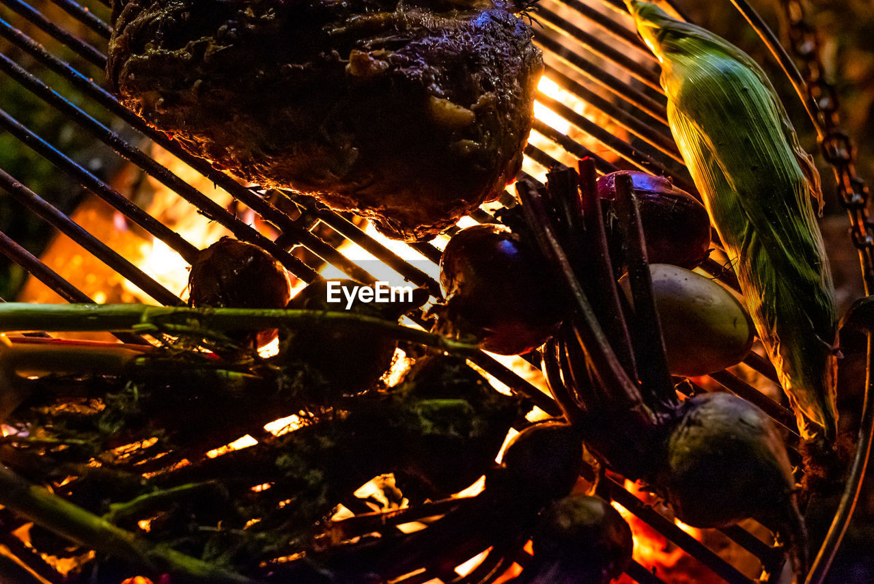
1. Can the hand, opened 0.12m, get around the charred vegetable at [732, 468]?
yes
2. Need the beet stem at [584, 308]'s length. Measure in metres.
0.135m
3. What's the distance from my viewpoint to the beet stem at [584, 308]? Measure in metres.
0.322m
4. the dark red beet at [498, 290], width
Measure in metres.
0.071m
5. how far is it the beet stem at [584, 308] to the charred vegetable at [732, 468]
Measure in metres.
0.098m
